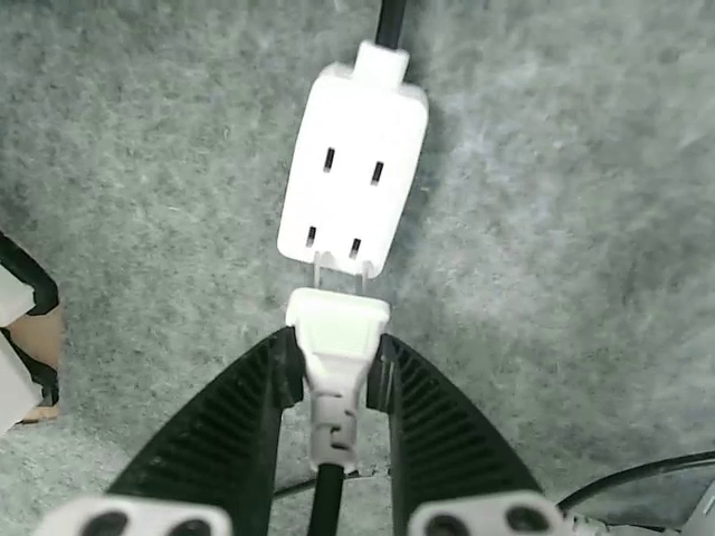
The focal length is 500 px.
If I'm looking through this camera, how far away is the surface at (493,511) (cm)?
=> 7.6 cm.
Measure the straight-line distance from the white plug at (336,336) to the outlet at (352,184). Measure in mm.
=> 39 mm.
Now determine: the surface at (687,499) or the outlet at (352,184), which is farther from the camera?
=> The surface at (687,499).
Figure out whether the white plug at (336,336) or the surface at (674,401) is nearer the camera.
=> The white plug at (336,336).
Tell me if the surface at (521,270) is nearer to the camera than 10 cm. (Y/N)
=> N.
